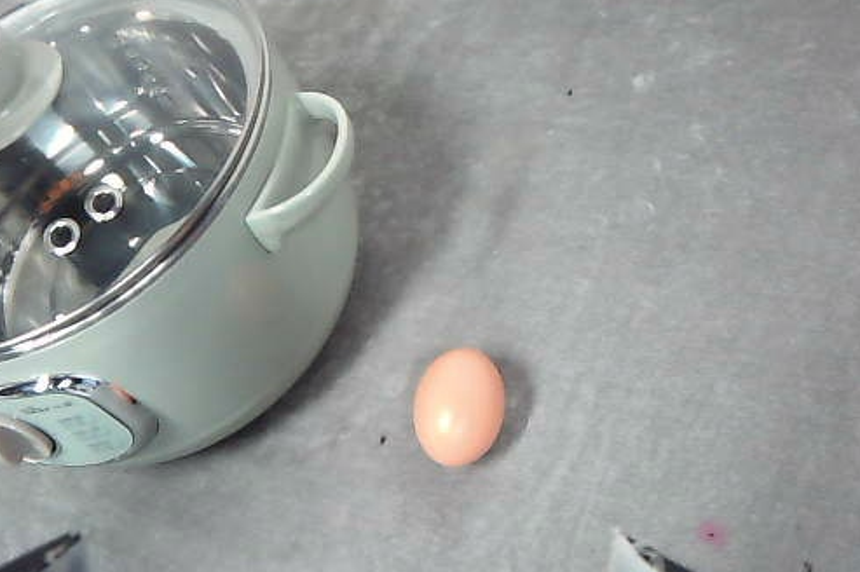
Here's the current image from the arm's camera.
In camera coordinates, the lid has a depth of 447 mm.
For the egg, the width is 42 mm.
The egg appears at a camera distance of 354 mm.
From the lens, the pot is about 349 mm away.
